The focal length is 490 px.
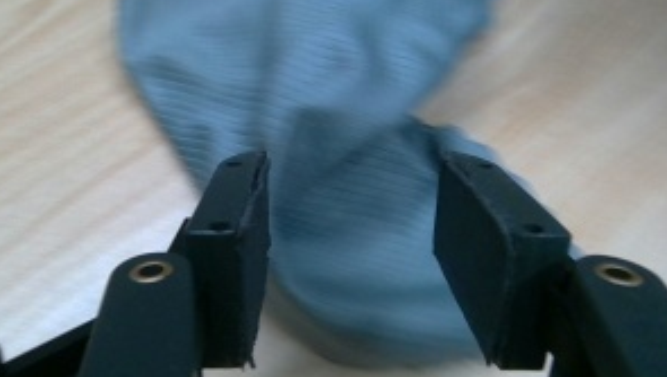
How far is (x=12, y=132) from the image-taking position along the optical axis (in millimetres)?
171

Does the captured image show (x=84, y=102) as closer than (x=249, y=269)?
No

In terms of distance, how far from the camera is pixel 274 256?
0.467 ft

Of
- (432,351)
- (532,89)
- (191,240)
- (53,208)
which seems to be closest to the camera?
(191,240)

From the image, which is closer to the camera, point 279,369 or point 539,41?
point 279,369

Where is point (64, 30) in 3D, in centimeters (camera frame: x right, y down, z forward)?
(-11.2, -6.6, 19.4)

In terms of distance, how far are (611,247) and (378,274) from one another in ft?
0.256

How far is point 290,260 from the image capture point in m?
0.143

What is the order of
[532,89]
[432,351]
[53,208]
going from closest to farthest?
[432,351], [53,208], [532,89]

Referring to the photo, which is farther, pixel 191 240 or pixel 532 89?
pixel 532 89

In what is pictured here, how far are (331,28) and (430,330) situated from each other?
11.3cm

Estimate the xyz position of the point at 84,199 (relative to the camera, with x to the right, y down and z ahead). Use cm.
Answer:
(-8.4, 0.4, 16.0)

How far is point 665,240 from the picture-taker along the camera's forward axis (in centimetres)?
16.3

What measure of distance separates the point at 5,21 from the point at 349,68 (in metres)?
0.149

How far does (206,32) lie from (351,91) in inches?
2.58

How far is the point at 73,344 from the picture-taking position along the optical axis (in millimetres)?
65

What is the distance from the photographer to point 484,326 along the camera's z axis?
0.082 metres

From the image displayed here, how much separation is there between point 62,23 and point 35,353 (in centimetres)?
17.8

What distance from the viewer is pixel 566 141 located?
0.587ft

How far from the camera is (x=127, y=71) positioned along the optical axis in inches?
7.26

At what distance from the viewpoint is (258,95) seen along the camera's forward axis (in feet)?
0.566

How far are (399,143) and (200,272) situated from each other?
107 mm

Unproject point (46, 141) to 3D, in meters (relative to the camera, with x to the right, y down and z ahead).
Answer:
(-0.104, -0.017, 0.170)
